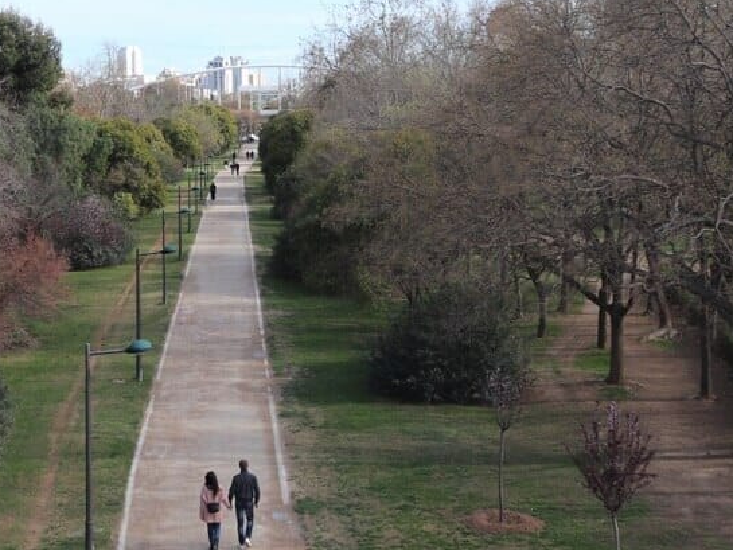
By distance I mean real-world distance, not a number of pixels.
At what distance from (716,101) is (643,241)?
2.91 meters

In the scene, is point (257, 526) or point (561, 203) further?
point (561, 203)

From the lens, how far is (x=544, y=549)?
60.7 feet

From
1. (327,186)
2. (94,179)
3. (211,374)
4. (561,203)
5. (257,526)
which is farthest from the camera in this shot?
(94,179)

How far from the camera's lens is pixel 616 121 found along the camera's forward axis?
23.9 meters

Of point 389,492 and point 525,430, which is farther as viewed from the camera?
point 525,430

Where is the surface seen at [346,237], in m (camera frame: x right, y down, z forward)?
(-0.70, -1.28, 41.17)

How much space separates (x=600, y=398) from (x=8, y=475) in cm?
1414

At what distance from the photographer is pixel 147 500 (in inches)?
791

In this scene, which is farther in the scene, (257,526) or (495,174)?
(495,174)

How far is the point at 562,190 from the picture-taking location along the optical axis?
2356cm

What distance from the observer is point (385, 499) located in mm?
20702

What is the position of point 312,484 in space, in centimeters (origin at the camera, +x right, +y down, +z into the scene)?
(-96, 357, 2137)

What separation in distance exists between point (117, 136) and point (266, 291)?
68.5ft

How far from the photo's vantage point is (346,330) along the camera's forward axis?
122ft

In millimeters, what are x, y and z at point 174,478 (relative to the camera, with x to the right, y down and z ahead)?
(-3362, 3528, 21386)

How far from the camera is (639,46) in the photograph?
907 inches

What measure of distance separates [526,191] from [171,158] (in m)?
54.7

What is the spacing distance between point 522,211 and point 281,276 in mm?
22819

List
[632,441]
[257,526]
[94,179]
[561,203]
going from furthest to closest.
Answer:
[94,179] > [561,203] > [257,526] > [632,441]

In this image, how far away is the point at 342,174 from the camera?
40570mm

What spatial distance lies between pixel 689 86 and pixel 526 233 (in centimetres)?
441

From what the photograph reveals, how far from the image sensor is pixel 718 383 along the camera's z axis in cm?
3137
